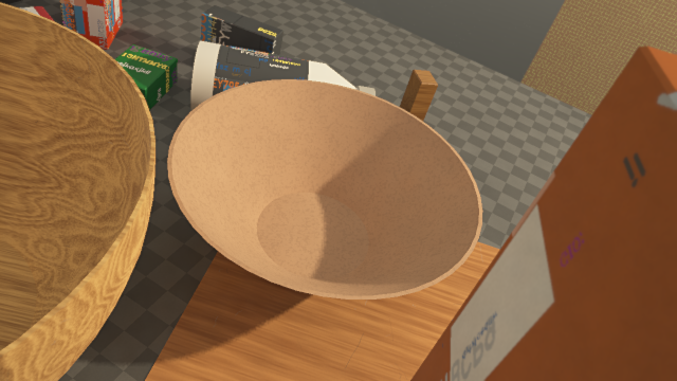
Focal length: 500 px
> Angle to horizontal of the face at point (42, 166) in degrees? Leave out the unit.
53
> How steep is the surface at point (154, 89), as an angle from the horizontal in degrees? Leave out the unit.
89
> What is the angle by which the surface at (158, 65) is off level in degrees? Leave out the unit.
0
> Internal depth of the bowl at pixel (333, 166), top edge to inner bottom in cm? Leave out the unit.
5.7
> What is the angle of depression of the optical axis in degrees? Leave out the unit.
42
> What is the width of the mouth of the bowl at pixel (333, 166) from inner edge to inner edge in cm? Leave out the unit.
17.4
